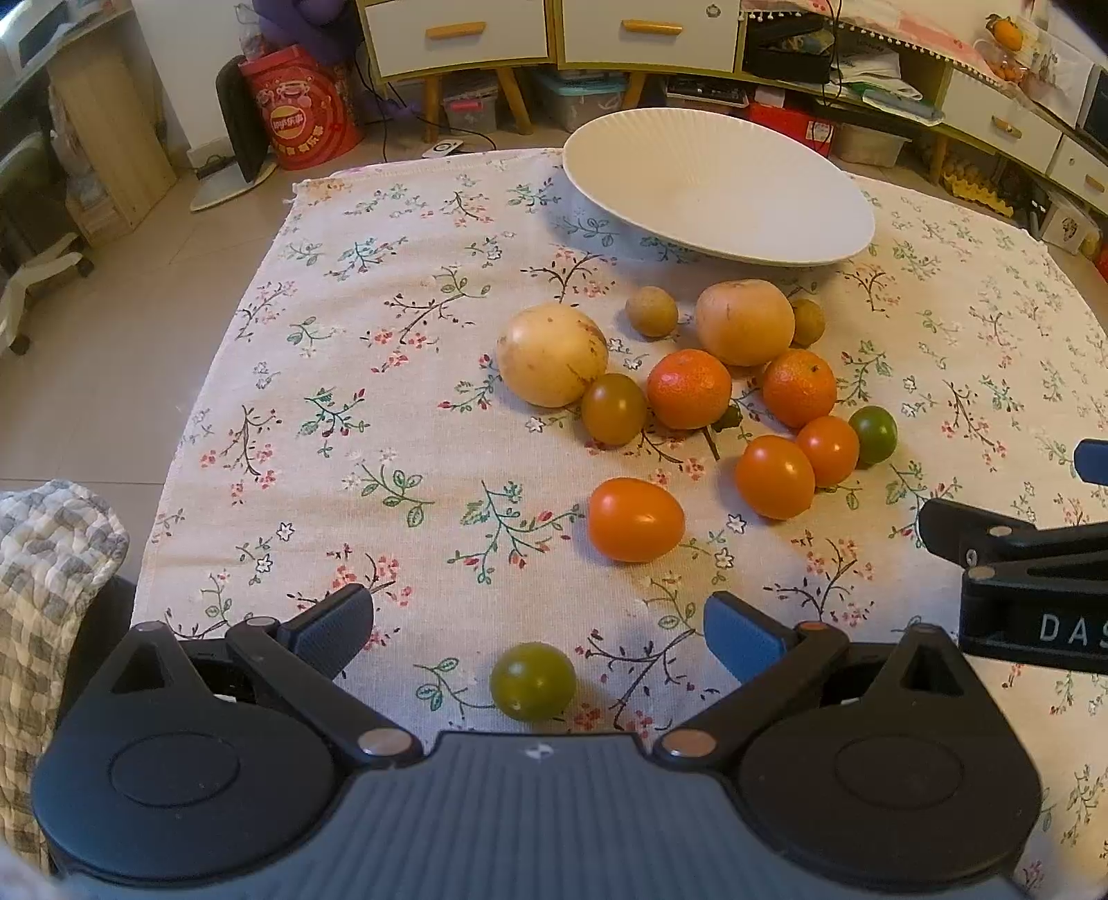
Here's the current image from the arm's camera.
<question>What is the Euclidean distance between the wide white bowl at [721, 185] and the green tomato at [532, 682]? Use a full sentence.</question>
<answer>The actual distance between the wide white bowl at [721, 185] and the green tomato at [532, 682] is close to 355 millimetres.</answer>
<question>Width of the pale round fruit at [552, 351] please. Use a full sentence.</question>
<answer>The real-world width of the pale round fruit at [552, 351] is close to 47 millimetres.</answer>
<question>I'd like the distance from the camera to the pale round fruit at [552, 351]. Use a full sentence.</question>
<answer>The pale round fruit at [552, 351] is at a depth of 218 millimetres.</answer>
<question>What is the depth value of the green tomato at [532, 682]? Use a full sentence.</question>
<answer>The depth of the green tomato at [532, 682] is 162 millimetres.</answer>
